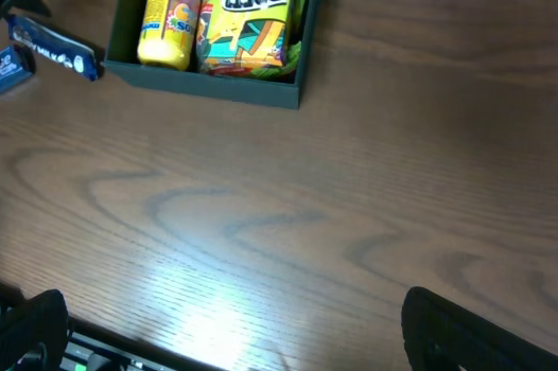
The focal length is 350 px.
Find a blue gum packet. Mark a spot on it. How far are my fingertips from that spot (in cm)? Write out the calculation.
Where the fingertips would meet: pixel (228, 315), depth ≈ 9.5 cm
Blue gum packet: pixel (56, 47), depth ≈ 41.2 cm
Forward = object depth - fingertip depth = 41.2 - 9.5 = 31.7 cm
Right of the fingertips ≈ -20.8 cm
Down from the fingertips ≈ -20.7 cm
Distance = sqrt(forward^2 + right^2 + down^2) = sqrt(31.7^2 + (-20.8)^2 + (-20.7)^2) = 43.2 cm
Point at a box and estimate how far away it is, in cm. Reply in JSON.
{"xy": [257, 91], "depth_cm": 34.8}
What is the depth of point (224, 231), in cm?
39.7
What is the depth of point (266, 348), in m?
0.38
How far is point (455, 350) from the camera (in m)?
0.07
